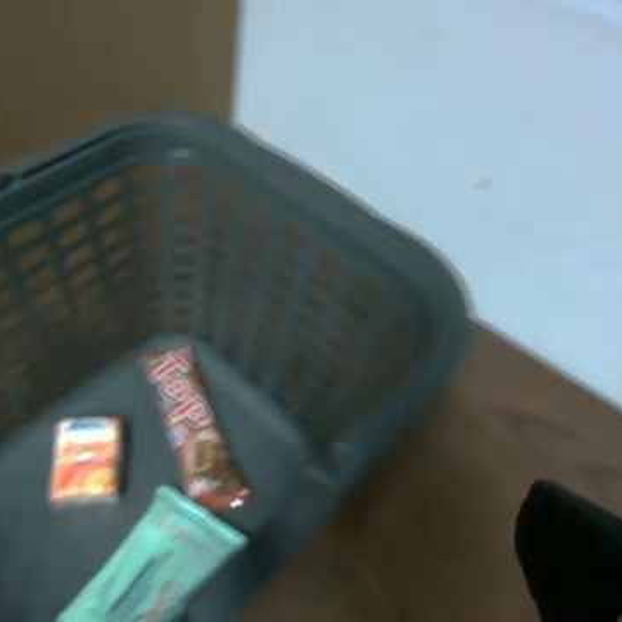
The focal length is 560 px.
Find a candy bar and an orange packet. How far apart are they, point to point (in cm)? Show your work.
Candy bar: at (196, 429), depth: about 52.3 cm
Orange packet: at (85, 462), depth: about 47.9 cm
Gap across the image: about 9.3 cm
Depth gap = 52.3 - 47.9 = 4.4 cm
Distance = sqrt(gap across the image^2 + depth gap^2) = sqrt(9.3^2 + 4.4^2) = 10.3 cm
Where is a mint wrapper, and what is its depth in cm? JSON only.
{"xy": [159, 562], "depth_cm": 43.2}
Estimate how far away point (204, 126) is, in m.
0.420
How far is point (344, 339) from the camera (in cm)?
42.8
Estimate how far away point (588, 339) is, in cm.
60.9
